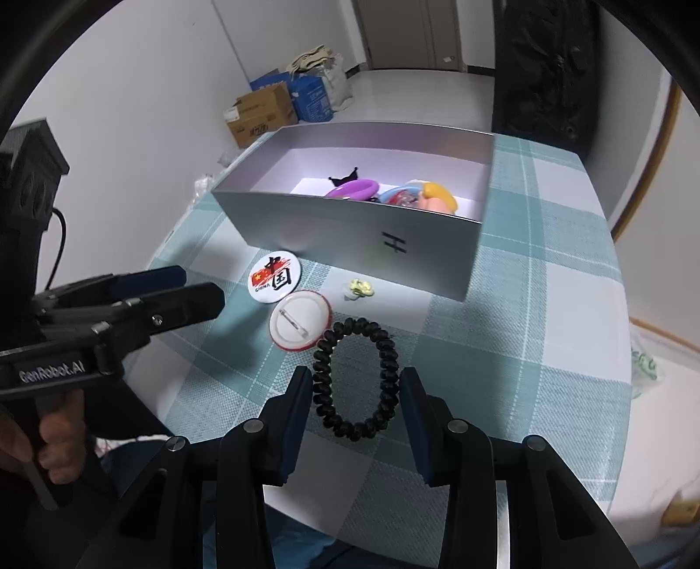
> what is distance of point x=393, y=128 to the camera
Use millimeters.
Approximately 167 mm.
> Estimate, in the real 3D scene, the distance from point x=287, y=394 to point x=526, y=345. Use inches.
About 5.0 in, straight-line.
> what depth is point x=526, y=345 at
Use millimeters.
The camera is 130 mm from point x=526, y=345.
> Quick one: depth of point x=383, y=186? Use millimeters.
I'd say 216 mm.
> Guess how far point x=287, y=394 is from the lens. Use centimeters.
9.5 cm.
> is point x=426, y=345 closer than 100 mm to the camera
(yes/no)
No
